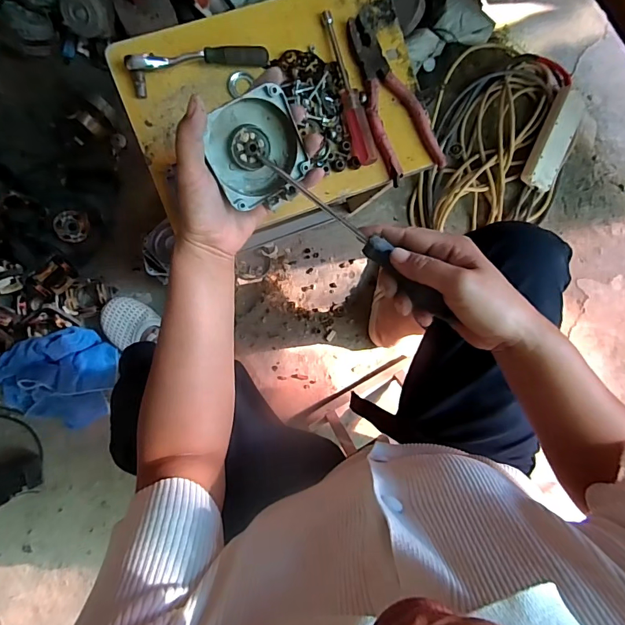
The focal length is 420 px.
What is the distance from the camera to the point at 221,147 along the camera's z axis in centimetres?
36.1

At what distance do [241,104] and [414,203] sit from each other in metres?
0.672

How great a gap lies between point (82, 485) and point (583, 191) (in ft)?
4.285

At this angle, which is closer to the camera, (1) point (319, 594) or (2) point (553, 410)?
(1) point (319, 594)

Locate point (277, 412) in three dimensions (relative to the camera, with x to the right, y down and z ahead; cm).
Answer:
(-7.7, 21.9, 92.0)

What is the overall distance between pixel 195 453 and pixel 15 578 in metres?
0.800

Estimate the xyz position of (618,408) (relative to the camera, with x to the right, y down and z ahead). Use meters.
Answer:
(0.246, 0.077, 0.336)

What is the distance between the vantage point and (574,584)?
203mm

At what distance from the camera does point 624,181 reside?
105.4 cm

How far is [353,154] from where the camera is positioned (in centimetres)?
49.2

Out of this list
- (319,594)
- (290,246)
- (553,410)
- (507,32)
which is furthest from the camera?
(507,32)

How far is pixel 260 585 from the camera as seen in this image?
255mm

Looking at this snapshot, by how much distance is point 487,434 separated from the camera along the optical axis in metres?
0.523

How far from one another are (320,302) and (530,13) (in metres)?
0.872

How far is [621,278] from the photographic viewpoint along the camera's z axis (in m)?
1.021

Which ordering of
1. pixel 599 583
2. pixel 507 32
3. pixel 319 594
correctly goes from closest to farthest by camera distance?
pixel 599 583 → pixel 319 594 → pixel 507 32

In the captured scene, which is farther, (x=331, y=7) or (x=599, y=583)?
(x=331, y=7)

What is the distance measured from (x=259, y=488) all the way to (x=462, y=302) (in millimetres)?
349

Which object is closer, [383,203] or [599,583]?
[599,583]

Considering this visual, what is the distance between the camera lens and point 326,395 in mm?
932

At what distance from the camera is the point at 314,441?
1.847 ft

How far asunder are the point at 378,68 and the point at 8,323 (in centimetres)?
78.7

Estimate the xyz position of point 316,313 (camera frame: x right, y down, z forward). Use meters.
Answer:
(0.008, 0.003, 0.935)
